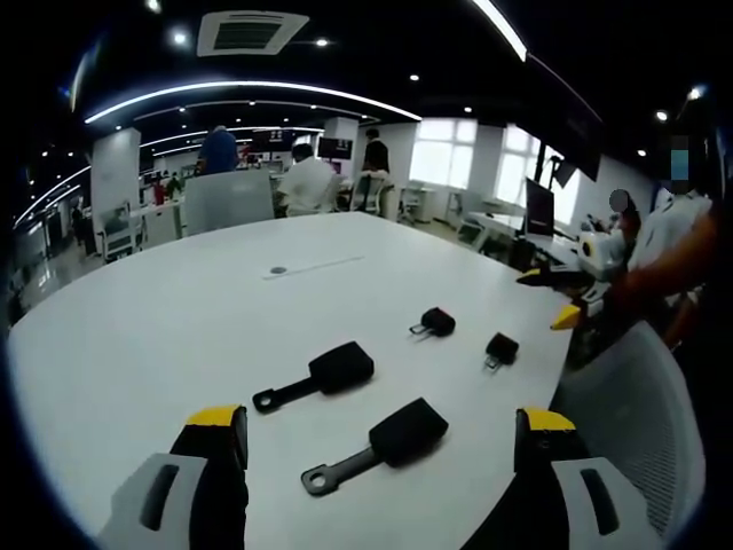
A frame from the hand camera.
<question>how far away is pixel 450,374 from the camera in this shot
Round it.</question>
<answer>That's 32 cm.</answer>
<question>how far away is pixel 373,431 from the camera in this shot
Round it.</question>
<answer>That's 22 cm.</answer>
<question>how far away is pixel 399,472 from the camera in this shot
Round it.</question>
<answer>That's 19 cm.</answer>
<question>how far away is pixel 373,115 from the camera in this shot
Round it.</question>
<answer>That's 478 cm.</answer>
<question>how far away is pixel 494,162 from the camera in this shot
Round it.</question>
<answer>That's 375 cm.</answer>
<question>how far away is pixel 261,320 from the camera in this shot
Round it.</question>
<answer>That's 38 cm.</answer>
